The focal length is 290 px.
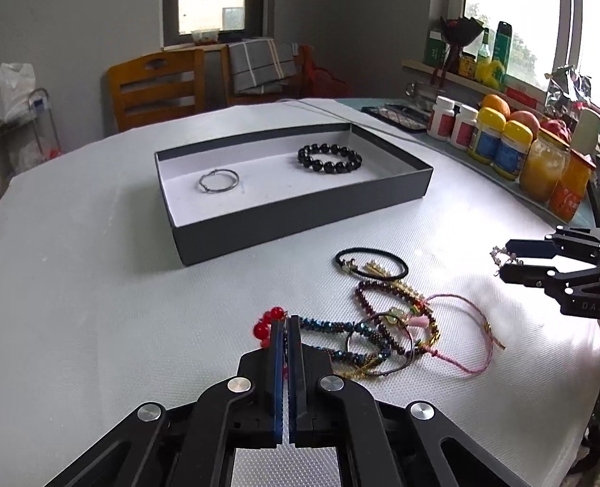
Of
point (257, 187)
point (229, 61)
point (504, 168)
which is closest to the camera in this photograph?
point (257, 187)

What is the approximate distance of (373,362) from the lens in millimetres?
166

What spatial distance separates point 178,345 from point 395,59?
129.4 cm

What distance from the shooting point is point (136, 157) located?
39.2 cm

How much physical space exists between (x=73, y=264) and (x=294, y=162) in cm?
29.4

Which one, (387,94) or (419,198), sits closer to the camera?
(419,198)

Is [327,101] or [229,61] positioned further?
[229,61]

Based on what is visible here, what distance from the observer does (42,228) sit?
25.1cm

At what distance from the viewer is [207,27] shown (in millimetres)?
1050

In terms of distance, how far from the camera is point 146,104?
1018mm

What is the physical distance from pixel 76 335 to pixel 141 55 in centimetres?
126.7

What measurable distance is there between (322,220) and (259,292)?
9.9 centimetres

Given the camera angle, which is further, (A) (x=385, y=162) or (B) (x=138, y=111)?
(B) (x=138, y=111)

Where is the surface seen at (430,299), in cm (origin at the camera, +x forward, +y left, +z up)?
(20.6, -10.1, -4.3)

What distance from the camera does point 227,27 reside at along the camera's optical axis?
3.590ft

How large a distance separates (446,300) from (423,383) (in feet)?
0.266

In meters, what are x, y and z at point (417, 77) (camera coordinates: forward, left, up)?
(0.963, -0.482, 0.675)

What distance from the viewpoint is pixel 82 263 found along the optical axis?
21.6 cm

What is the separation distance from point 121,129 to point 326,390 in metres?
1.300

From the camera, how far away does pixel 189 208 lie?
0.934 ft

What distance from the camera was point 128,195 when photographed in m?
0.306

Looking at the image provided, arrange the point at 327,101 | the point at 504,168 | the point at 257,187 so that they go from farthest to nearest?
the point at 327,101
the point at 504,168
the point at 257,187

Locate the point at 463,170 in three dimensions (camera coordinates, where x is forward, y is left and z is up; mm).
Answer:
(434, -285, 128)
